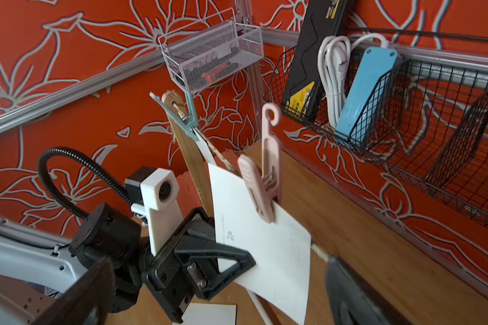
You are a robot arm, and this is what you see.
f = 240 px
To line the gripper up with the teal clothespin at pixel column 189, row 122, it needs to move 3.9cm to the left.
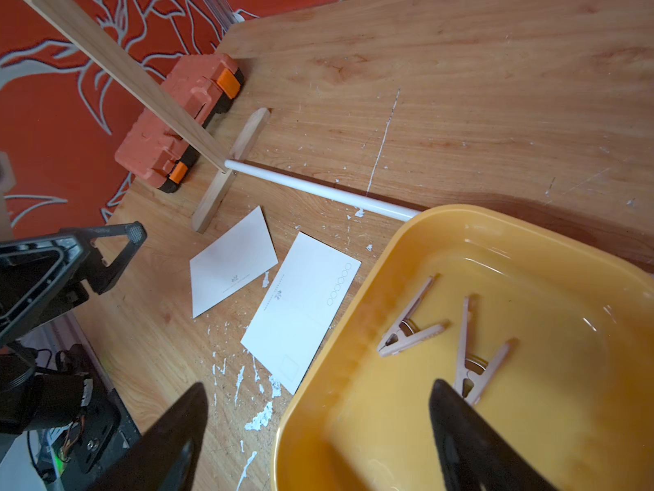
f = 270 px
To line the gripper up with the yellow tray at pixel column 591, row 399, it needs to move 17.7cm to the right.
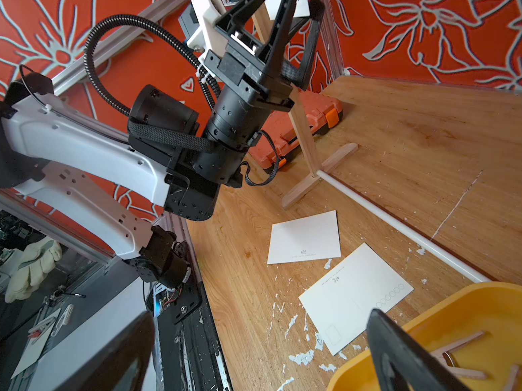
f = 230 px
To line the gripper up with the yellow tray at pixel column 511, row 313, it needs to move 26.7cm to the right.
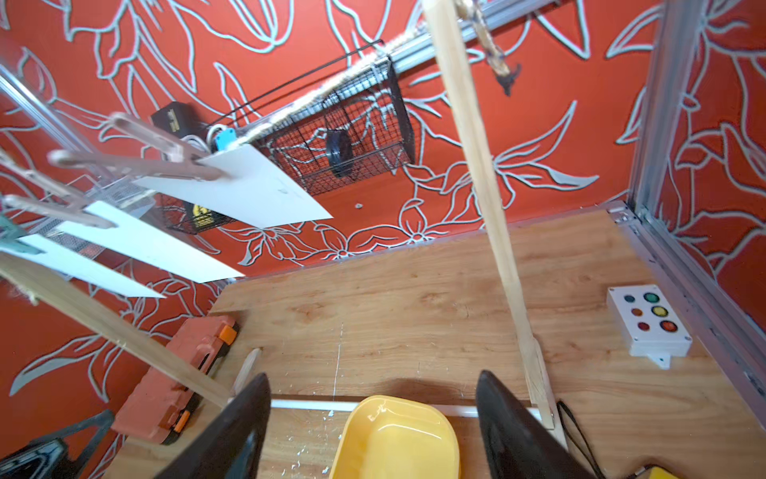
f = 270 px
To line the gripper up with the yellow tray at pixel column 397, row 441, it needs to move 3.3cm to the right.
